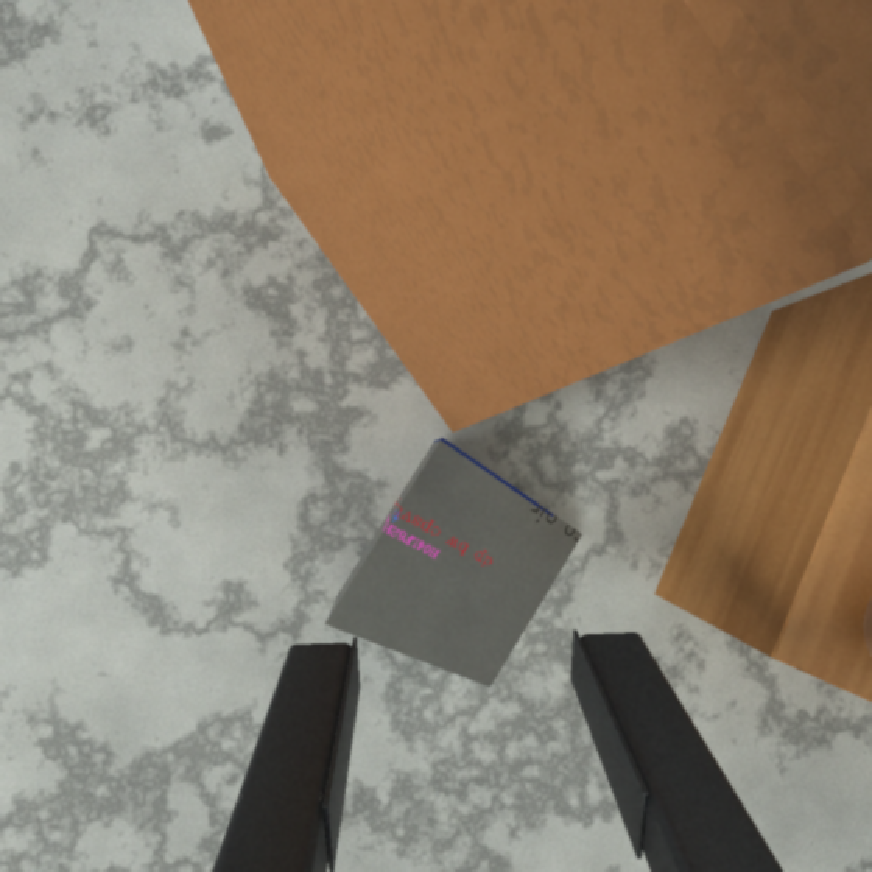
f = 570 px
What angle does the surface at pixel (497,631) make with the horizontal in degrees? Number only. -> 30
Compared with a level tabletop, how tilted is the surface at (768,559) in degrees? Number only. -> 90
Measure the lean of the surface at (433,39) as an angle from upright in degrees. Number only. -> 0
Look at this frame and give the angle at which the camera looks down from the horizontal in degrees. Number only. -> 86
